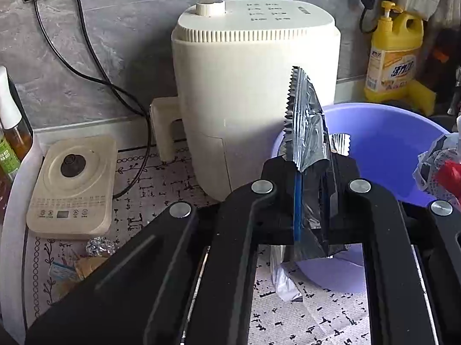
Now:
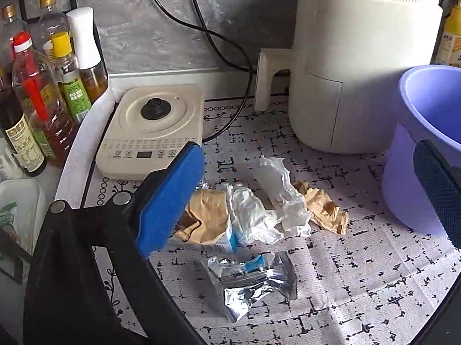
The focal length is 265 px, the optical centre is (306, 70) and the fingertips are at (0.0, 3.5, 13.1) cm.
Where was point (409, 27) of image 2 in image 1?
[288, 67]
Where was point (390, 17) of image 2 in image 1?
[266, 61]
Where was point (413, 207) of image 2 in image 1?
[325, 264]
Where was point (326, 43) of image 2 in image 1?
[197, 97]
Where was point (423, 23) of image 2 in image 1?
[313, 58]
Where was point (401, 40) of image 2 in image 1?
[283, 84]
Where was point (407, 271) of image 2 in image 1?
[323, 333]
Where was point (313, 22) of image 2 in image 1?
[180, 74]
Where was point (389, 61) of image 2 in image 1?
[272, 109]
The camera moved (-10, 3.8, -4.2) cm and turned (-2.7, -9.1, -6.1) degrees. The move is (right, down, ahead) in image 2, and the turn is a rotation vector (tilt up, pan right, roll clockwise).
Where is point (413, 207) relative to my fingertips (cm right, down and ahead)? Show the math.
Same point in image 1: (325, 264)
Lens distortion: too large to triangulate
Estimated depth: about 25.9 cm
Right of the camera: about 12.4 cm
Down from the camera: about 16.0 cm
Offset = (right, down, depth) - fingertips = (12.4, 16.0, 25.9) - (0.0, 3.5, 13.1) = (12.4, 12.5, 12.8) cm
If I closed now, would that point be between the fingertips? no
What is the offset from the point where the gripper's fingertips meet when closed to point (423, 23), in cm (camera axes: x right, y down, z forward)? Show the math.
Same point in image 1: (313, 58)
Lens distortion: too large to triangulate
Estimated depth: about 31.0 cm
Right of the camera: about 14.9 cm
Down from the camera: about -5.9 cm
Offset = (right, down, depth) - fingertips = (14.9, -5.9, 31.0) - (0.0, 3.5, 13.1) = (14.9, -9.4, 17.9) cm
If I closed now, would that point be between the fingertips? no
